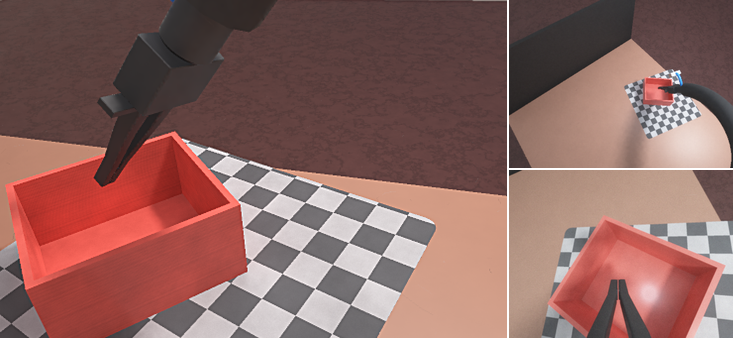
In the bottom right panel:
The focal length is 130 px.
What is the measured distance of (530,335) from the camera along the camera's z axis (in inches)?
11.01

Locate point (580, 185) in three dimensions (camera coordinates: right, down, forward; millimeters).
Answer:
(-119, -201, 378)

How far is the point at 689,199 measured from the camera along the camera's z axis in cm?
28.5

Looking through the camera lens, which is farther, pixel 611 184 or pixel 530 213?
pixel 530 213

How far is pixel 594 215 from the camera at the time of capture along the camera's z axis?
1.094 ft

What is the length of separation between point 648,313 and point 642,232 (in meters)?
0.147

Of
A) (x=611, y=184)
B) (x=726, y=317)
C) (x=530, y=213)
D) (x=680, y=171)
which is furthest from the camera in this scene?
(x=530, y=213)

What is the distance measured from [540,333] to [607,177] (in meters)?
0.414

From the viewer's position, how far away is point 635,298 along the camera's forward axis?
24.8cm

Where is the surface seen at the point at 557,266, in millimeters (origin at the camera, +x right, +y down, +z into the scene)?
(-155, 30, 315)

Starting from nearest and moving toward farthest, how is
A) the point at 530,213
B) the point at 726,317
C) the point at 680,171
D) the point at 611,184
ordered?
the point at 726,317
the point at 680,171
the point at 611,184
the point at 530,213

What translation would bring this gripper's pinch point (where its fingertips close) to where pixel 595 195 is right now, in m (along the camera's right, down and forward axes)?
(-0.066, -0.195, 0.194)

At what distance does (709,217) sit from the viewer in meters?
0.264

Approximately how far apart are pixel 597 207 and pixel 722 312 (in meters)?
0.340

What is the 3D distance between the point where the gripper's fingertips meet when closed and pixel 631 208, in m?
0.216

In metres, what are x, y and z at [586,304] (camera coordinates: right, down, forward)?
(-0.070, 0.103, 0.265)

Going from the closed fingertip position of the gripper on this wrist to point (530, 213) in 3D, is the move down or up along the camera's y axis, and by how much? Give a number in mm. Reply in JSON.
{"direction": "up", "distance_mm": 161}

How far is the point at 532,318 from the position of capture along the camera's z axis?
29.0 centimetres

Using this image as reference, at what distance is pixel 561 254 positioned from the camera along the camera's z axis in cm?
32.2

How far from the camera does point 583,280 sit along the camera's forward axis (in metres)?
0.246

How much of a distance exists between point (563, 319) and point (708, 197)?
4.928 feet

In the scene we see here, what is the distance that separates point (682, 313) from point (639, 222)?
7.87 inches

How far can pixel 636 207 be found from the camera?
0.312 meters

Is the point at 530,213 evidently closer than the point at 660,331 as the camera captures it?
No

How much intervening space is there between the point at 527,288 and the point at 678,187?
434 mm

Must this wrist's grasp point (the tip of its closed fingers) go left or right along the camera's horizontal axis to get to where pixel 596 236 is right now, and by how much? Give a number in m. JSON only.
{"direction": "left", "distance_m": 0.037}

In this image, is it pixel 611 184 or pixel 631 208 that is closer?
pixel 631 208
